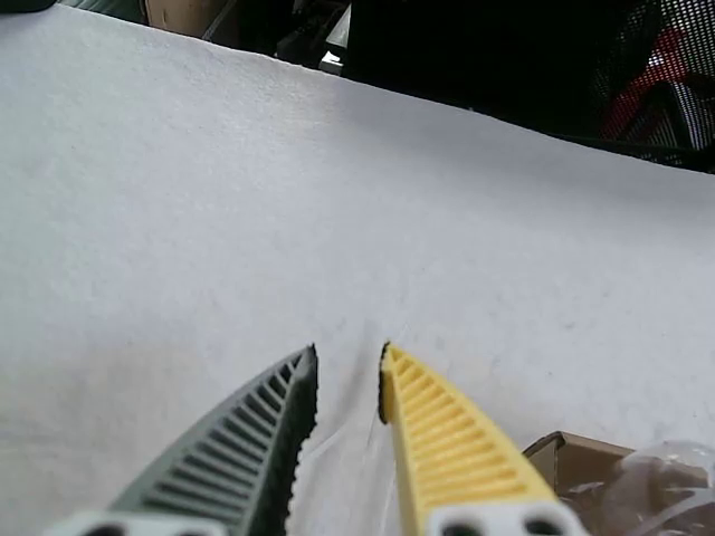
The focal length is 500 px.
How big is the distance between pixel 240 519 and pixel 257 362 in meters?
0.176

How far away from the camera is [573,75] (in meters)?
0.458

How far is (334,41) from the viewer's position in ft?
1.995

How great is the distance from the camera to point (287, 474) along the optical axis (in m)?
0.102

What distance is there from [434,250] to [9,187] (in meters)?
0.254

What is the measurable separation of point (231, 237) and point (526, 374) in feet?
0.609

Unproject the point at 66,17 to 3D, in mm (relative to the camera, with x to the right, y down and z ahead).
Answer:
(-233, -199, 399)

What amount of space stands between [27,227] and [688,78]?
0.562 meters

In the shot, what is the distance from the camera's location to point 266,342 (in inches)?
10.28

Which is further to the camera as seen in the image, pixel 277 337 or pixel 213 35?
pixel 213 35

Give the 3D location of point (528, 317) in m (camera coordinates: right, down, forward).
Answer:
(0.101, 0.029, 0.302)

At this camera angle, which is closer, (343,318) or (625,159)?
(343,318)

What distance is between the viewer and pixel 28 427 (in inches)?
8.55

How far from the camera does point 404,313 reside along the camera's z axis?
0.943ft

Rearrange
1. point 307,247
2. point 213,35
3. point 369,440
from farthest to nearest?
point 213,35 → point 307,247 → point 369,440

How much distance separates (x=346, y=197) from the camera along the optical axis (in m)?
0.335

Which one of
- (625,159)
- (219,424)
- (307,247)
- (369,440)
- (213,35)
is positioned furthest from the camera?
(213,35)

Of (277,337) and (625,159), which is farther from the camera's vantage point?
(625,159)

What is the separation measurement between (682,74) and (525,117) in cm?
15.0

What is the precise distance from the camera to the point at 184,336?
0.837 feet

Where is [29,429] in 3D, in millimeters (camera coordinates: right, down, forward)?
(-142, 69, 217)

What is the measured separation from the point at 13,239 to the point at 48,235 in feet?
0.054

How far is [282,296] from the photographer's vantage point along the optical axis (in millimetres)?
280
